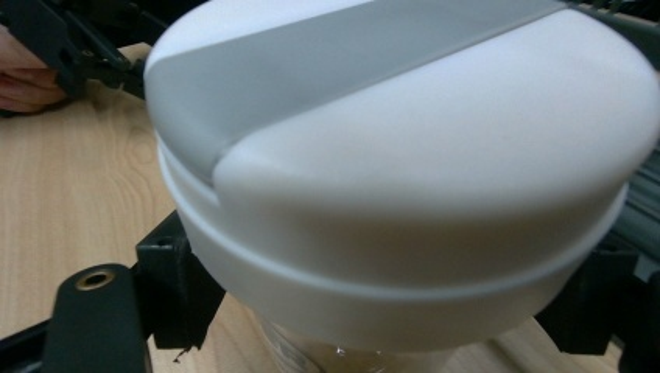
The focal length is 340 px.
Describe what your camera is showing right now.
A container with a white and grey lid is seen up close between black gripper parts, above a light wooden surface.
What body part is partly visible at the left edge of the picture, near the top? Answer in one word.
Hand
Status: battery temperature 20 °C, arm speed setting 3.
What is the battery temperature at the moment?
20 °C
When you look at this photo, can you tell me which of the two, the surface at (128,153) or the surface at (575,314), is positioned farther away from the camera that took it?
The surface at (128,153).
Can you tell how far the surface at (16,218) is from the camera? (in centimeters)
18.3 centimeters.
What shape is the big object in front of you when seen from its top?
Its top is round.
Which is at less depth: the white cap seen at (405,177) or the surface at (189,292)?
The white cap seen at (405,177).
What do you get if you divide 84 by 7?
Dividing 84 by 7 gives 12.
